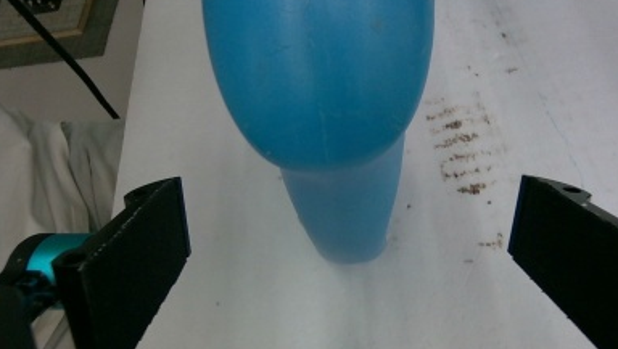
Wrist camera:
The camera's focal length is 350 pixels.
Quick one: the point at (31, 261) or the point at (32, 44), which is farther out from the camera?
the point at (32, 44)
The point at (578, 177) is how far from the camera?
20.7 cm
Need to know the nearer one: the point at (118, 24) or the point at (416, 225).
the point at (416, 225)
